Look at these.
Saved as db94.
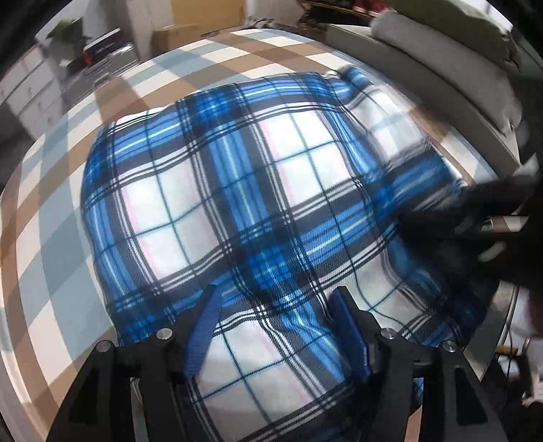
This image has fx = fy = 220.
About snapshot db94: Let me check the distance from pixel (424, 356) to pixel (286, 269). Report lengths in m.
0.089
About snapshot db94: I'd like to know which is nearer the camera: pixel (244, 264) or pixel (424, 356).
pixel (424, 356)
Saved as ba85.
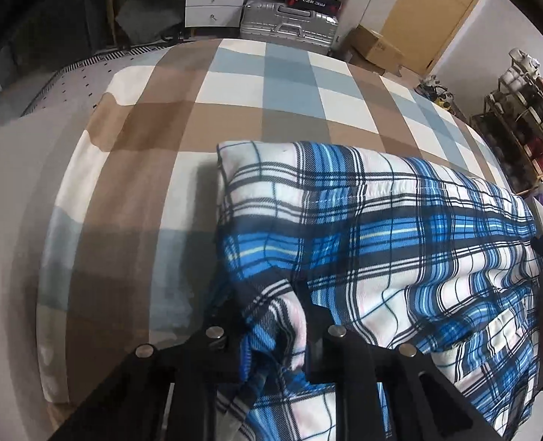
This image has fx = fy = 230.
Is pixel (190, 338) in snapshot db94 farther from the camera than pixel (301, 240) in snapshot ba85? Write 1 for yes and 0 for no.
0
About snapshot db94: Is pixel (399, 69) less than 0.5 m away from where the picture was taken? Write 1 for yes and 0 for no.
1
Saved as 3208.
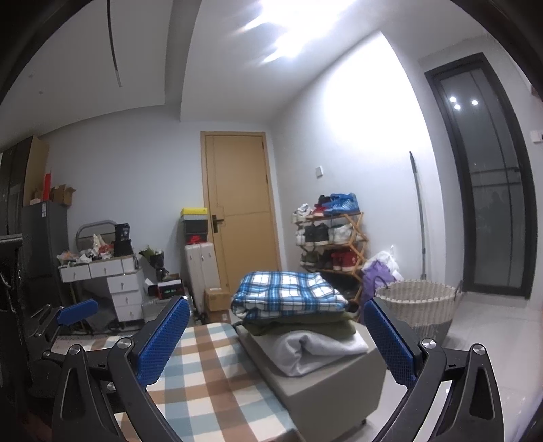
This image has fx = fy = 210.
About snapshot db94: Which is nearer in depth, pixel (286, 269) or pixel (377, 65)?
pixel (286, 269)
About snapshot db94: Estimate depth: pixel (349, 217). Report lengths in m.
0.132
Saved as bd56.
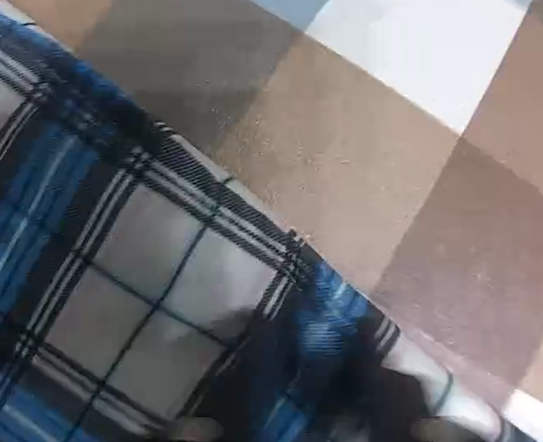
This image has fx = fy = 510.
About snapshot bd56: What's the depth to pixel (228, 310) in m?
0.129
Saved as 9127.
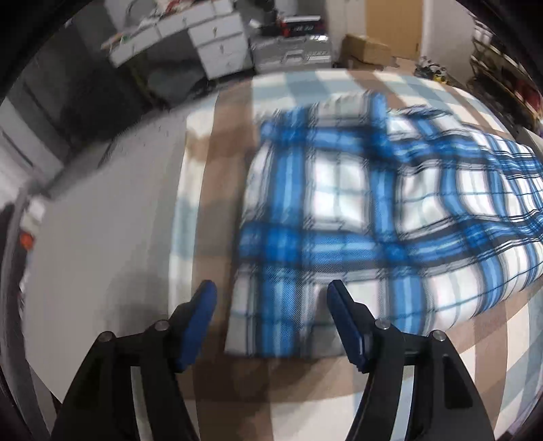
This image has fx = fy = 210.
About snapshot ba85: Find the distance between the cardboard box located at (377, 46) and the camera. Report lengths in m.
0.739
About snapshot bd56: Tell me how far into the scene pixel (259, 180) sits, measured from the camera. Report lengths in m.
0.139
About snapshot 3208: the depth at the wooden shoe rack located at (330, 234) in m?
1.345
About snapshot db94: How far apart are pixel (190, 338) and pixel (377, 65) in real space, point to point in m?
0.424
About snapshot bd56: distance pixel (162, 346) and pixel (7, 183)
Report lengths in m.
0.062
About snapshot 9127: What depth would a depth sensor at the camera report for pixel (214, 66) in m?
0.988
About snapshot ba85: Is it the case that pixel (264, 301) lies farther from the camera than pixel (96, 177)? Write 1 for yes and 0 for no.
0
